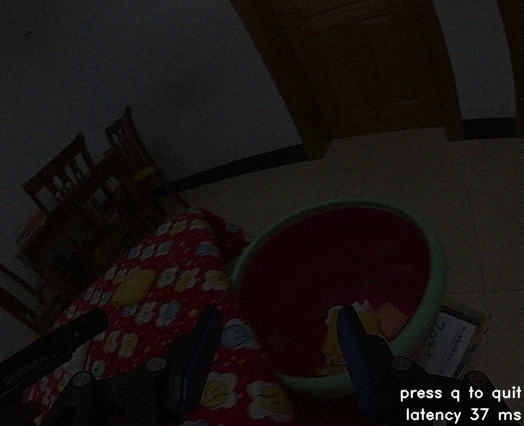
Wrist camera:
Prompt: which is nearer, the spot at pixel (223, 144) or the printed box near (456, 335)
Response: The printed box near (456, 335)

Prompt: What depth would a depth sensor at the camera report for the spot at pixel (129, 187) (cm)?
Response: 146 cm

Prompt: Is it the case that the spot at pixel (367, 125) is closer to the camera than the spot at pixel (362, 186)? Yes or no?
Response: No

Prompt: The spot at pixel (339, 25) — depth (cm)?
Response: 123 cm

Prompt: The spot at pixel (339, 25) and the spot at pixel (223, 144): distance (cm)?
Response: 115 cm

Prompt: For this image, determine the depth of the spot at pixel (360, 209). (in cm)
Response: 32 cm

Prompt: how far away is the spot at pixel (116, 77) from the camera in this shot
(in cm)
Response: 179 cm

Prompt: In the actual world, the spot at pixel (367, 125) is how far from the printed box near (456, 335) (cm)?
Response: 154 cm

